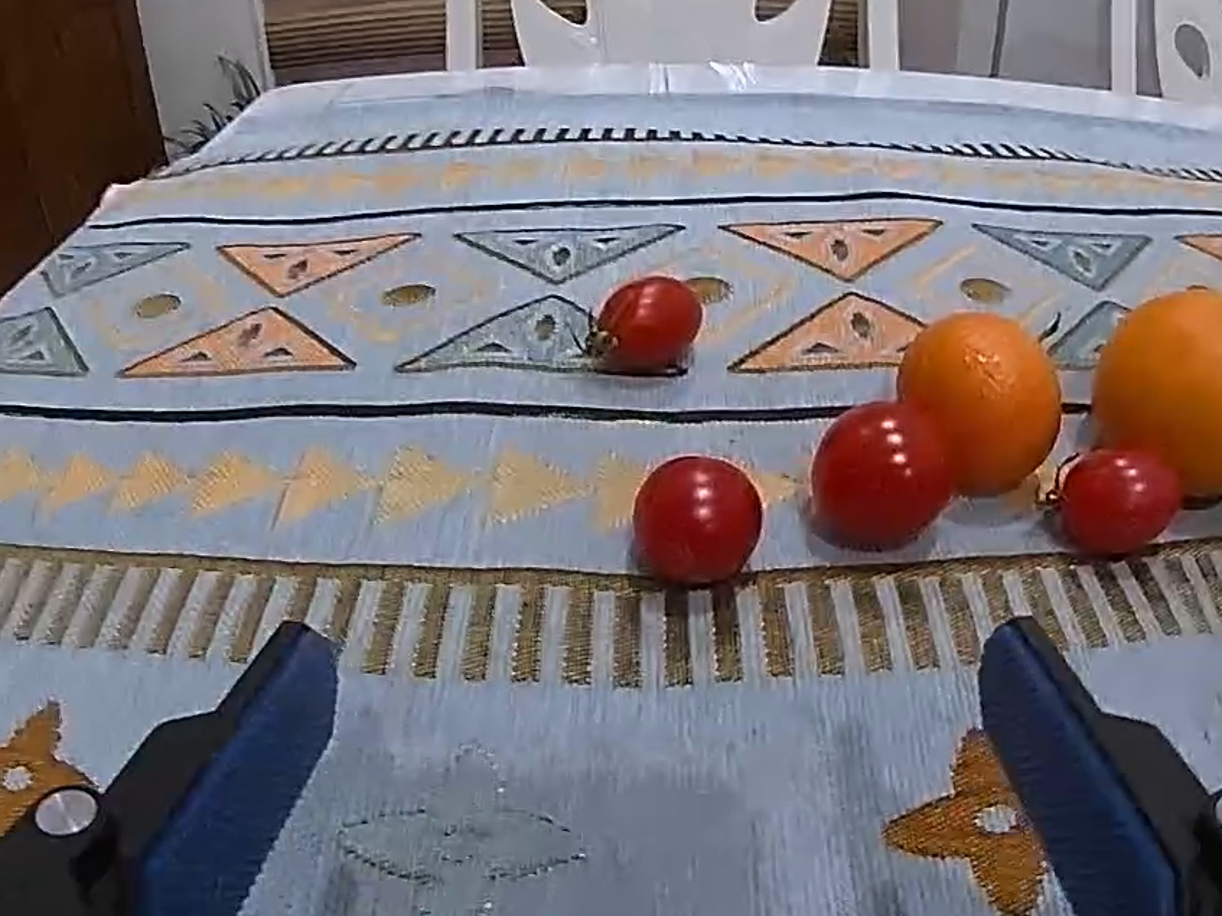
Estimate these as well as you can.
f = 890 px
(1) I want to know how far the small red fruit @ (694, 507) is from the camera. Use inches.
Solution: About 7.4in.
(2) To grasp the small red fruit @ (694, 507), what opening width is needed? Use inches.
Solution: About 1.1in.
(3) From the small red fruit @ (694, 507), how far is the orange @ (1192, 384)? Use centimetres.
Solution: About 13.1cm.
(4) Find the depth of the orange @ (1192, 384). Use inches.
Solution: About 7.8in.
